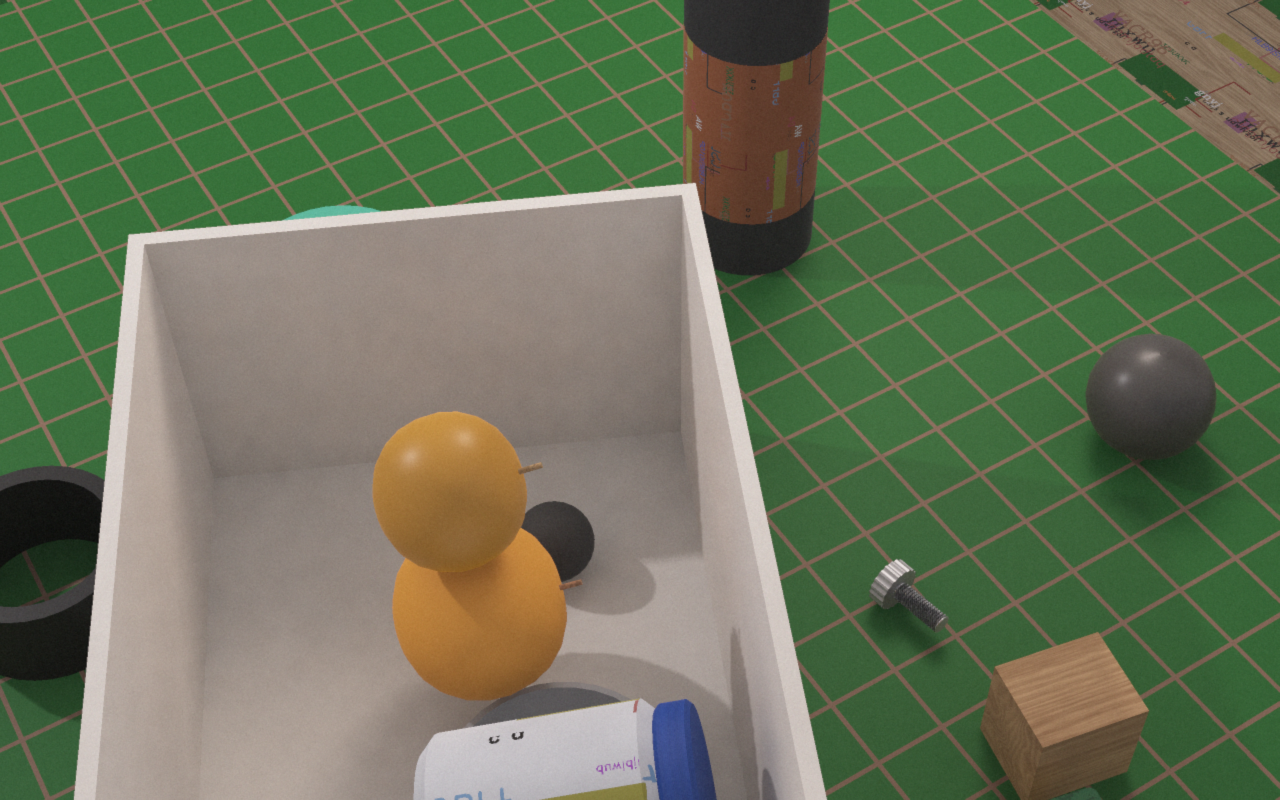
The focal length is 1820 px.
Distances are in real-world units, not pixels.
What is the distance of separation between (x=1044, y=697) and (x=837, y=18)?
56.4 cm

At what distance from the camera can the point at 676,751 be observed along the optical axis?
2.257 feet

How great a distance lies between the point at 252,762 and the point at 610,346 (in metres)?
0.263

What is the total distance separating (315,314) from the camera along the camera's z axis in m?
0.867

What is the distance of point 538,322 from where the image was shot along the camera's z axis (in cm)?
88.9

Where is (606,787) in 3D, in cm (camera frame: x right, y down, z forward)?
(-1.3, 14.6, 68.2)

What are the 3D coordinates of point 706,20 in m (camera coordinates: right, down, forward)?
(0.034, -0.193, 0.925)

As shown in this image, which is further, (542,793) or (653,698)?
(653,698)

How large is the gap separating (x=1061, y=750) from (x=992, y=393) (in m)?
0.250

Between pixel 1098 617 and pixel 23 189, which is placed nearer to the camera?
pixel 1098 617

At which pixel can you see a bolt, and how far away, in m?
(901, 592), 0.876 m

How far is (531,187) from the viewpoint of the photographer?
1.098 metres

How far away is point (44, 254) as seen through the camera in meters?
1.064

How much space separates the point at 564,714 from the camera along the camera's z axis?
2.356ft

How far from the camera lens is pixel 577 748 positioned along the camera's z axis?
69.4 centimetres

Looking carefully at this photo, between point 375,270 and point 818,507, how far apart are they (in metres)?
0.257

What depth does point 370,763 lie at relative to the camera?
0.832 metres

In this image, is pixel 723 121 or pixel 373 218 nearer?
pixel 373 218
